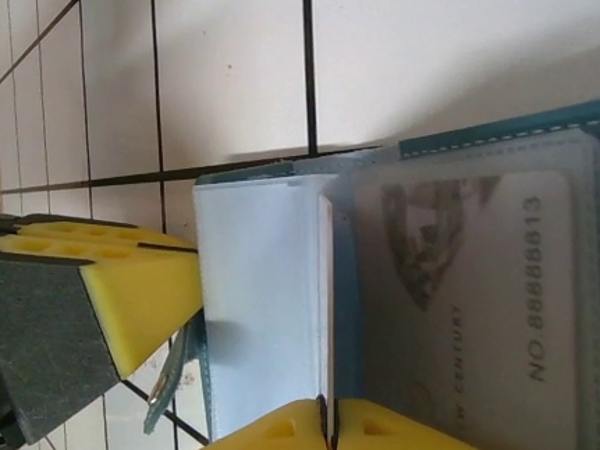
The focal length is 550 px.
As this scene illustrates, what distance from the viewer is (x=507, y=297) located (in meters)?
0.081

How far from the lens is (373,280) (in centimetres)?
10.8

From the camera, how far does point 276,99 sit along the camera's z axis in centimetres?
15.4

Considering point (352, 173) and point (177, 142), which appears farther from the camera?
point (177, 142)

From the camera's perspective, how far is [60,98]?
0.343m

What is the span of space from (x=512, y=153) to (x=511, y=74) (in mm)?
23

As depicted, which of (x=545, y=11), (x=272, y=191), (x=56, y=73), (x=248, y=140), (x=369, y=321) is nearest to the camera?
(x=545, y=11)

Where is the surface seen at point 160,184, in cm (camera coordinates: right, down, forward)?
(-5.6, -1.6, 22.3)

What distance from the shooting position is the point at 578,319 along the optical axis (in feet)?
0.237

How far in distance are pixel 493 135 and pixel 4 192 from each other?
1.801 ft

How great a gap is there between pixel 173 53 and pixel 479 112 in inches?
5.49

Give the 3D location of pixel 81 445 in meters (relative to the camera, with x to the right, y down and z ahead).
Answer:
(-0.142, 0.144, 0.361)

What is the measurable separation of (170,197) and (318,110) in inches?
3.81

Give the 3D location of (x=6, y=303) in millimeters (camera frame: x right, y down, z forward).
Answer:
(-80, 21, 152)

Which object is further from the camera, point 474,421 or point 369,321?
point 369,321

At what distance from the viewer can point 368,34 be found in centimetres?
12.3

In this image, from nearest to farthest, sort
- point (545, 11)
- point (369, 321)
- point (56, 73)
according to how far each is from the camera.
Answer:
point (545, 11)
point (369, 321)
point (56, 73)

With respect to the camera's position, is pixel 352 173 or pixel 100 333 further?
pixel 100 333

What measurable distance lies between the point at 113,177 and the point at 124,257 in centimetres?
11.4

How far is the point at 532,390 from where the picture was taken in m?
0.079

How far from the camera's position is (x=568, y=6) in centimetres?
8.6

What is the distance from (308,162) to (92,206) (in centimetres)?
20.0

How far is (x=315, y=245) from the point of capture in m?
0.125
